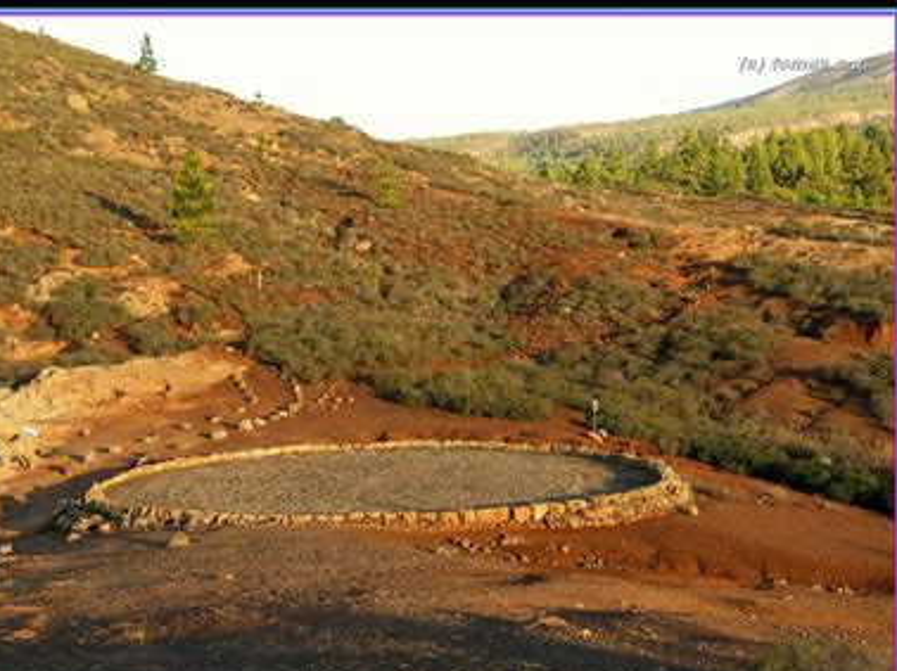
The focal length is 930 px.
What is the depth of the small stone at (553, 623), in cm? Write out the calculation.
Opposite edges: (534, 621), (568, 623)
True size ≈ 31.6 cm
Apparent size = √((568 − 534)² + (623 − 621)²) = 34 px
Depth = focal length × true size / apparent size = 930 × 31.6 / 34 = 864.4 cm
